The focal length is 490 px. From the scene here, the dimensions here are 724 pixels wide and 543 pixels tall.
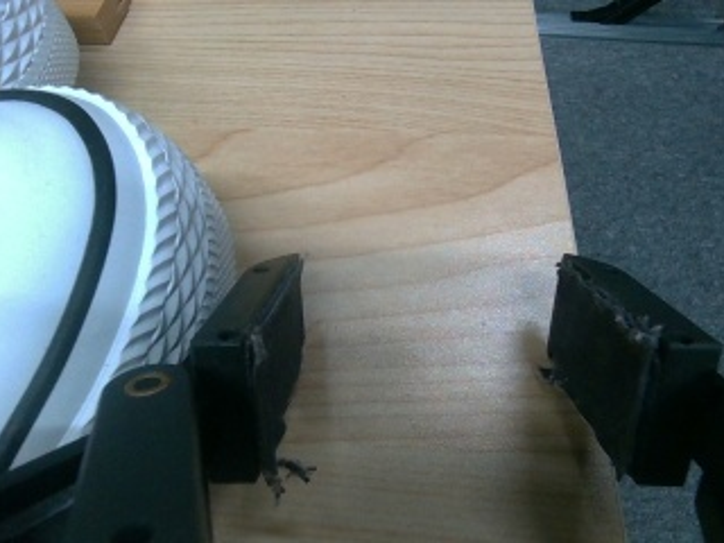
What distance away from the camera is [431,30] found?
164 mm

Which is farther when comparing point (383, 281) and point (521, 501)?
point (383, 281)

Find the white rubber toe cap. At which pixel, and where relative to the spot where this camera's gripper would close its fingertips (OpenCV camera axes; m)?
(39, 281), offset (-0.059, -0.005, -0.040)

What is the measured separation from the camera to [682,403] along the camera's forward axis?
6.4 centimetres

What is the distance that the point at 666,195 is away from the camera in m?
0.82

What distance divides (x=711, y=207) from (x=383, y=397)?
3.022 feet

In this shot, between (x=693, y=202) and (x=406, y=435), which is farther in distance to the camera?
(x=693, y=202)

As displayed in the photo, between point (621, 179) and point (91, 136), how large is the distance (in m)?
0.92

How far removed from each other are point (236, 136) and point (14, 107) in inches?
2.48

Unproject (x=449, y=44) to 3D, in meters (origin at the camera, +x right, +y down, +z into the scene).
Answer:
(0.029, -0.075, 0.160)

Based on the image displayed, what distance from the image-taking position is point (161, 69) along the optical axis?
0.16 meters

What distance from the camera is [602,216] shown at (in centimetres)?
80.3

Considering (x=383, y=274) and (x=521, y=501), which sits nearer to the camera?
(x=521, y=501)

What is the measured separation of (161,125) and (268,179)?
40mm

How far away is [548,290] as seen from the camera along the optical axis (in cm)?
11.5

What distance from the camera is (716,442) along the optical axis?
0.06m

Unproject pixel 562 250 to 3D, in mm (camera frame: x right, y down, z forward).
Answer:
(50, -5, 120)

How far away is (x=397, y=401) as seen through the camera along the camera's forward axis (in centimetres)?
10.4
